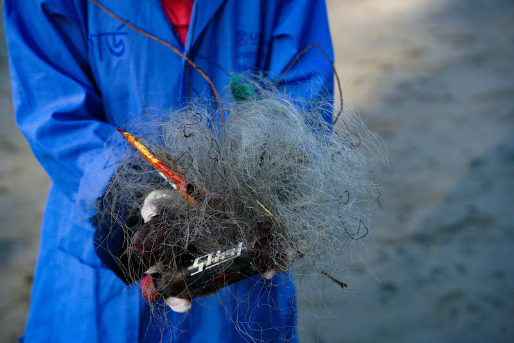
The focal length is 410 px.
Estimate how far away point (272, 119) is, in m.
0.585
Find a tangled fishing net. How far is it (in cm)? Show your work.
Pixel: (256, 180)
Edges: (113, 178), (375, 184)
Size in the image = √((375 - 113)² + (184 - 178)²) = 262 px
Real size ≈ 36.0 cm
Distance from the camera = focal length × real size / size in the image = 410 × 36.0 / 262 = 56.3 cm
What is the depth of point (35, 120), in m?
0.665
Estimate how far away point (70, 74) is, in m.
0.697
